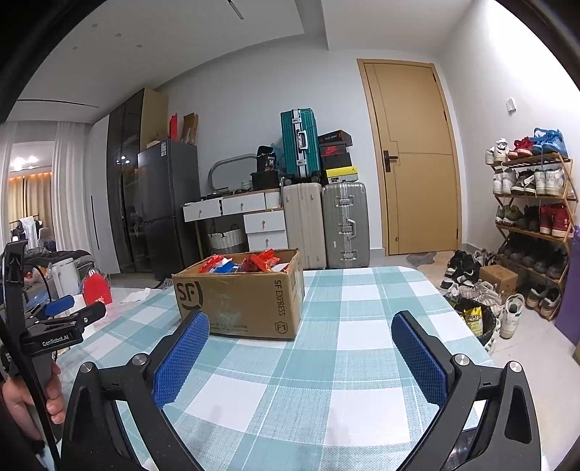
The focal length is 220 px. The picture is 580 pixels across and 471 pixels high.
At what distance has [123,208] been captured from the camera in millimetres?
2006

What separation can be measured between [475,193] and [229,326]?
244.1cm

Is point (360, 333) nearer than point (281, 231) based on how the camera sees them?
Yes

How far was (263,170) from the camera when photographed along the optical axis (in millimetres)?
1751

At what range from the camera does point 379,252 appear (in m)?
2.173

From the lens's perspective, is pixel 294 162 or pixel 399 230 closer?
pixel 294 162

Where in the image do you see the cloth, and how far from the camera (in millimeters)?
[344, 361], 227 millimeters

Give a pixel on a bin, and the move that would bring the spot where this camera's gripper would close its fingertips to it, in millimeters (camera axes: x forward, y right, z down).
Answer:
(475, 319), offset (342, 510, 163)

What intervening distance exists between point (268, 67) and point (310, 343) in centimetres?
273.7

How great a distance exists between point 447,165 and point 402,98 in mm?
875

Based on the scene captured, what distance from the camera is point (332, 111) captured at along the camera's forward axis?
1.937m

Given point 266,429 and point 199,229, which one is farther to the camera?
point 199,229

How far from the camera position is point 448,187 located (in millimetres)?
1922

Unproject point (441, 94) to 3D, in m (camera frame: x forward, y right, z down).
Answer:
(1.690, 1.635, -1.790)

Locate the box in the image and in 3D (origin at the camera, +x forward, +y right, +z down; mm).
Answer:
(246,304), at (299, -73, 76)

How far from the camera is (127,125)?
68.74 inches

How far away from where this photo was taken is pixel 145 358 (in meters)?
0.062

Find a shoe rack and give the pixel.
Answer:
(533,216)

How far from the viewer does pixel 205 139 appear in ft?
7.020

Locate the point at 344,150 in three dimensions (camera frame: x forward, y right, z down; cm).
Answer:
(173.4, 38.9, -84.7)

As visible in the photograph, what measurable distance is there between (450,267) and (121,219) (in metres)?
3.428
